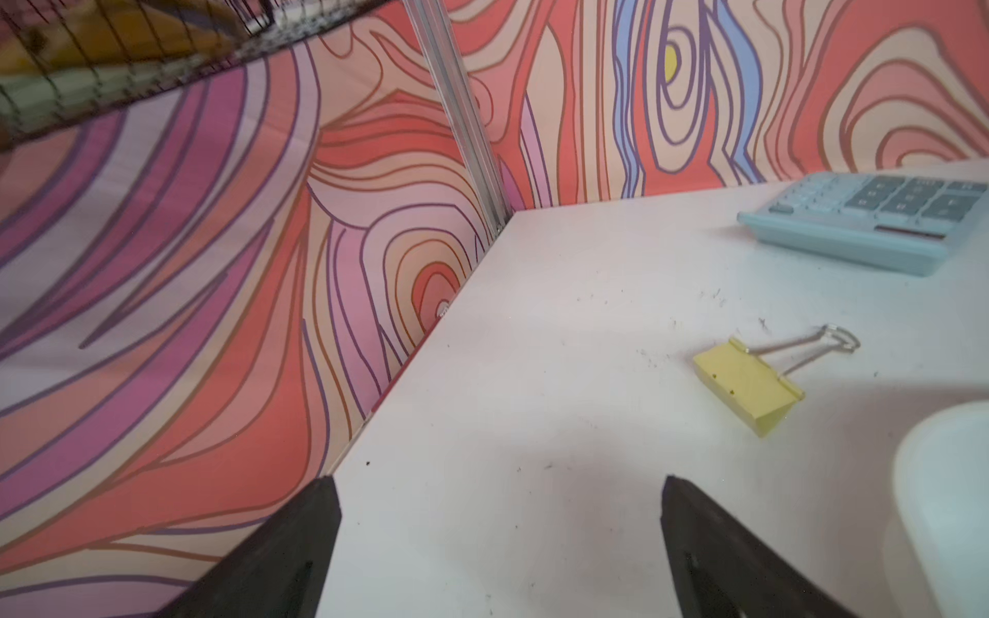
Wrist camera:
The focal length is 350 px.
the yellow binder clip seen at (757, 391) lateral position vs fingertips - Right 15.4cm.
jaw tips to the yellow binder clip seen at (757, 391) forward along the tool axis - 9.7cm.
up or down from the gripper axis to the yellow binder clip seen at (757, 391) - Down.
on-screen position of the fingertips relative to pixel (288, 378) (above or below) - Below.
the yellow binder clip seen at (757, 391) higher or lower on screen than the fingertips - Higher.
